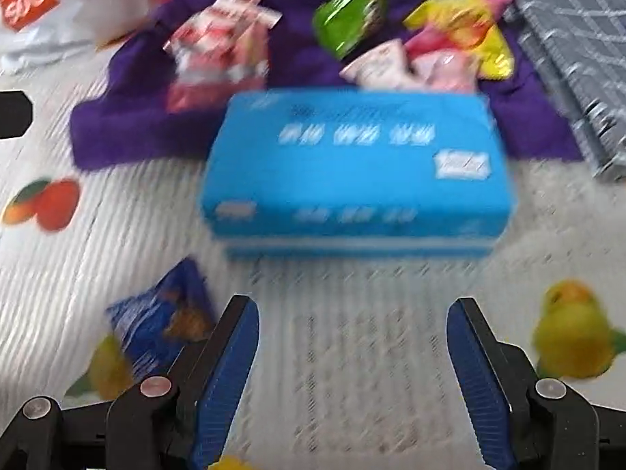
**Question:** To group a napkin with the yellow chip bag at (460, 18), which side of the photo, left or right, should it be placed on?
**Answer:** Right.

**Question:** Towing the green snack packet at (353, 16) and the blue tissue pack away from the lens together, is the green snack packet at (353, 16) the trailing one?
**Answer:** No.

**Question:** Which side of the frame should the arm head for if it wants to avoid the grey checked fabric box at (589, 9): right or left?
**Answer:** Left.

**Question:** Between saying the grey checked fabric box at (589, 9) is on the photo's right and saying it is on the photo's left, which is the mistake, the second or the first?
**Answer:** The second.

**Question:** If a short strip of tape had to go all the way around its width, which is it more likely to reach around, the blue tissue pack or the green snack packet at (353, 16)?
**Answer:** The green snack packet.

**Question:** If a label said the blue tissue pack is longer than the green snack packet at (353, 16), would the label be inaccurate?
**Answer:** No.

